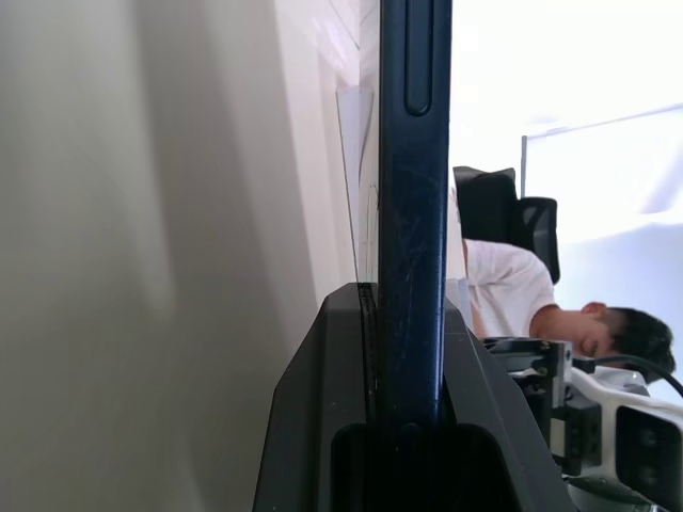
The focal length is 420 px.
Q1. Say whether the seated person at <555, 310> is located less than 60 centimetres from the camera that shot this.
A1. no

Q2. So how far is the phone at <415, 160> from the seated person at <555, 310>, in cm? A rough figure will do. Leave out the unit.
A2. 104

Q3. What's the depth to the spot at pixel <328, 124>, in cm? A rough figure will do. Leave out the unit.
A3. 21

